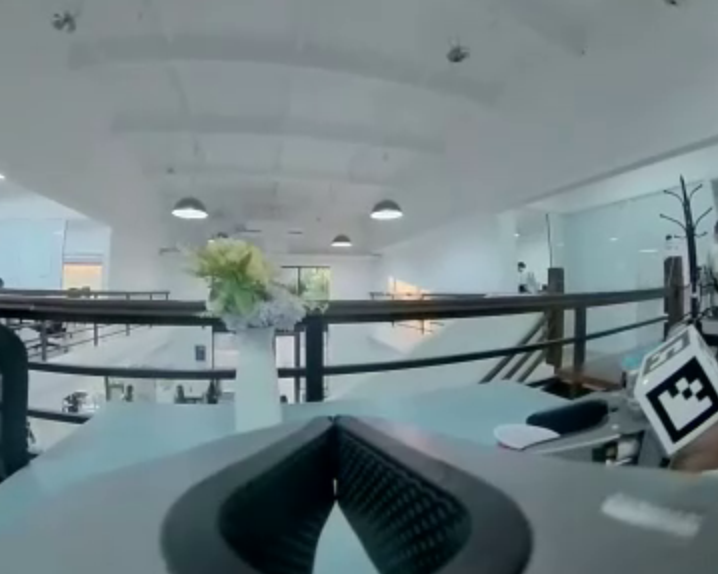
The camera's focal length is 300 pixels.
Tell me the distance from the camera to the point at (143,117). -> 3.27 meters.
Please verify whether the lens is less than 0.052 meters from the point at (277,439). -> No.
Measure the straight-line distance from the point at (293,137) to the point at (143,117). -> 2.22 meters.
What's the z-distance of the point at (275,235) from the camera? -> 6.02 meters.
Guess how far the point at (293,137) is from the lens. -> 4.07 meters.
